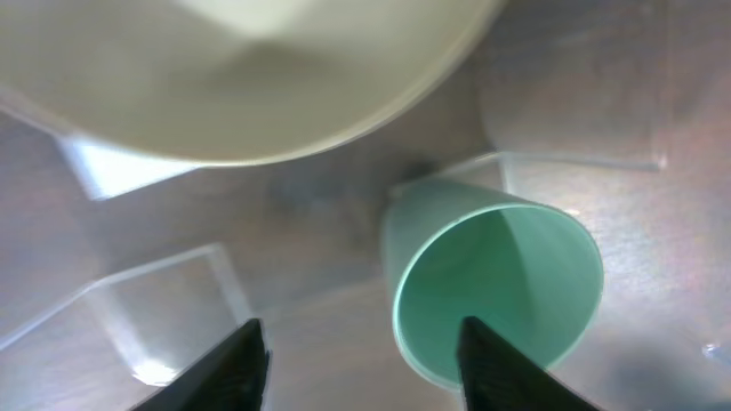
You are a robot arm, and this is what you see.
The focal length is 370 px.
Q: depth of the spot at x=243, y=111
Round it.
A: About 6 inches
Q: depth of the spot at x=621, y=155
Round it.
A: About 9 inches
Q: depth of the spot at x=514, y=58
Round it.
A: About 8 inches
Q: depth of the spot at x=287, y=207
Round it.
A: About 8 inches
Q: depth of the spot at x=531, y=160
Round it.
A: About 9 inches
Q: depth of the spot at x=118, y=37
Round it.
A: About 5 inches
